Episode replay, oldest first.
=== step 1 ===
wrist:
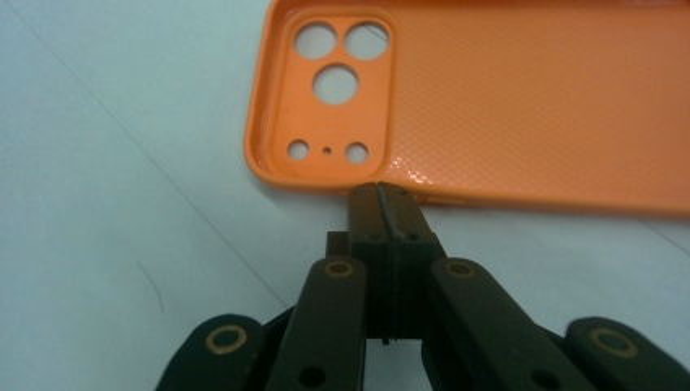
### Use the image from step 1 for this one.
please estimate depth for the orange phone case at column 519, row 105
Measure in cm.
The camera is 11.6 centimeters from the orange phone case at column 519, row 105.

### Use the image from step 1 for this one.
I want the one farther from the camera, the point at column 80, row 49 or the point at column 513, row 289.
Looks like the point at column 80, row 49.

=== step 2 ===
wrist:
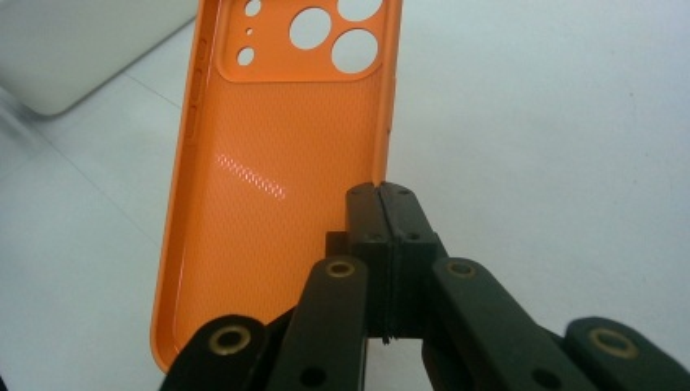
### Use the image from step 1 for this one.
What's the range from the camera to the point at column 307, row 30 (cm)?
13.7 centimeters or so.

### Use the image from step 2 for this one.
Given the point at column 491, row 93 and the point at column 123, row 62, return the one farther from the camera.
the point at column 123, row 62

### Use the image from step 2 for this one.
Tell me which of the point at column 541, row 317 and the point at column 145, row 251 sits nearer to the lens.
the point at column 541, row 317

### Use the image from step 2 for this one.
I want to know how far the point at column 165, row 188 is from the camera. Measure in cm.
Maybe 26.2 centimeters.

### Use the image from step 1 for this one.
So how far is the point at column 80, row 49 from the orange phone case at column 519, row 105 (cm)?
That's roughly 18.0 centimeters.

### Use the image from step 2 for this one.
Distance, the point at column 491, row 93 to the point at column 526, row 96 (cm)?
Around 2.3 centimeters.

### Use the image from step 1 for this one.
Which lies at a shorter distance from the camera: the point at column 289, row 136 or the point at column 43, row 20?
The point at column 289, row 136, by the look of it.

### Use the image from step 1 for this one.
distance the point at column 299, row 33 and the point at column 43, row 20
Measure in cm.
I'd say 12.3 centimeters.

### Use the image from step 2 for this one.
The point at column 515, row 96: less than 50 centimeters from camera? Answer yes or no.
yes

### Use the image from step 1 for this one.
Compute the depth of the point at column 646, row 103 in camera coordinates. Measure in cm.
11.0 centimeters from the camera.

